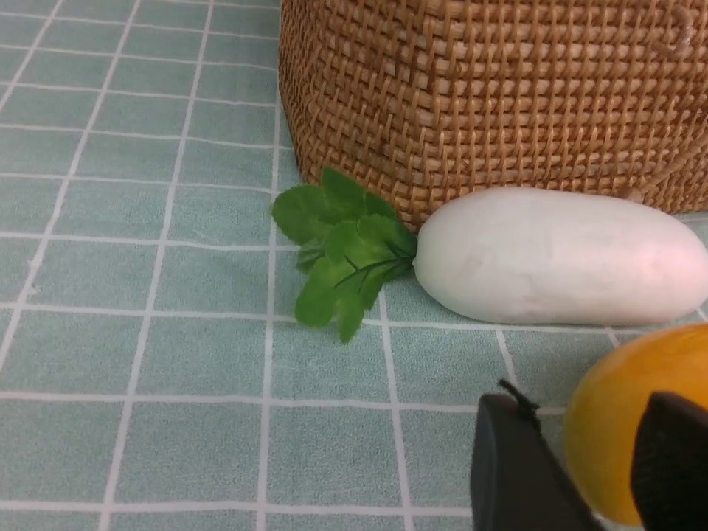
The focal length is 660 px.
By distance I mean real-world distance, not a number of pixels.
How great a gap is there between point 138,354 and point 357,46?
146mm

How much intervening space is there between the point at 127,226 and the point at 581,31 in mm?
201

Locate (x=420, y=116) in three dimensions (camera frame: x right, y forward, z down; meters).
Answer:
(0.027, 0.271, -0.060)

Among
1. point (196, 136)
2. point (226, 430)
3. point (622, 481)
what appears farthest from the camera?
point (196, 136)

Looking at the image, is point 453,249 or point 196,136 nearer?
point 453,249

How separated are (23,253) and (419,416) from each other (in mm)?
172

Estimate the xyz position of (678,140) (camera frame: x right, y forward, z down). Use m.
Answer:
(0.147, 0.311, -0.057)

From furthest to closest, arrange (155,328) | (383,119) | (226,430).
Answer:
(383,119) > (155,328) > (226,430)

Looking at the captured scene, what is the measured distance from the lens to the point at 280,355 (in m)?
0.250

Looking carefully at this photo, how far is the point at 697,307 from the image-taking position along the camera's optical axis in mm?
278

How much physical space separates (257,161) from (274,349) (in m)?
0.121

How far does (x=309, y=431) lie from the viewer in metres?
0.229

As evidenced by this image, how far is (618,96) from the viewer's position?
28.5 centimetres

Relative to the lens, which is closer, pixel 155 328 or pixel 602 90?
pixel 155 328

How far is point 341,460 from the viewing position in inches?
8.76

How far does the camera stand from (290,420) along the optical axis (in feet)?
0.755

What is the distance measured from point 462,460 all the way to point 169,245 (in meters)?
0.149

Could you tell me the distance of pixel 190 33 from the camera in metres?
0.422

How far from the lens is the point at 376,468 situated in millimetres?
222

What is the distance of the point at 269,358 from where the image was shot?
0.814 feet

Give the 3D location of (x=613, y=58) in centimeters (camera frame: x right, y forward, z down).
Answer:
(10.3, 27.2, -8.2)

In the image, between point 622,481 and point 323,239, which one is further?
point 323,239

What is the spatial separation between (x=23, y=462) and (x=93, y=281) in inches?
3.17
